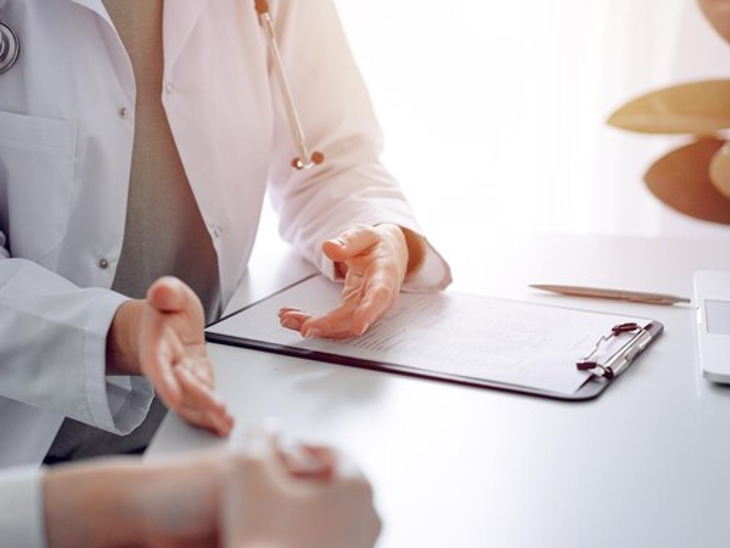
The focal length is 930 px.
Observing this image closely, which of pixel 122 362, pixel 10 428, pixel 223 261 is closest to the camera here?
pixel 122 362

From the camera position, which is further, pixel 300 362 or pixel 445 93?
pixel 445 93

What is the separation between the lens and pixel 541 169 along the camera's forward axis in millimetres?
2148

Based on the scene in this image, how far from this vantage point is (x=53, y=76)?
98cm

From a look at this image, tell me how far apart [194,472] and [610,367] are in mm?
451

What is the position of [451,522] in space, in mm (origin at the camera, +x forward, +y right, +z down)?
(598, 55, 159)

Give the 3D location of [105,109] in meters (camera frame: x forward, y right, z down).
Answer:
(1.02, -0.29, -0.18)

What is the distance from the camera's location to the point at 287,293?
40.6 inches

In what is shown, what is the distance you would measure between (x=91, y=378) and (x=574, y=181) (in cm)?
157

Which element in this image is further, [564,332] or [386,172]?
[386,172]

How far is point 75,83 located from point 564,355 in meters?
0.59

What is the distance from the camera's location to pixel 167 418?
0.69m

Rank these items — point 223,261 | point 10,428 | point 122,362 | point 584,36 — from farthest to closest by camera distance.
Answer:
point 584,36, point 223,261, point 10,428, point 122,362

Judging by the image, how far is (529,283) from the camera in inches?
42.9

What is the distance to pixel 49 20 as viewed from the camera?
99 centimetres

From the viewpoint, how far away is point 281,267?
3.88ft

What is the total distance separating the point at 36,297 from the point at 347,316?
284 mm

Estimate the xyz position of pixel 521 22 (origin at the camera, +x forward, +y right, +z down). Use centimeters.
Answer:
(203, 34, -54)

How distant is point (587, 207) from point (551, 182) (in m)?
0.10

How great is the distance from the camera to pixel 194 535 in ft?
1.54

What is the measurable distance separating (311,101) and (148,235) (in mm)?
288

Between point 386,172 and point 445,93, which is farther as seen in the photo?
point 445,93

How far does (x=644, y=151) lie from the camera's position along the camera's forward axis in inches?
82.7
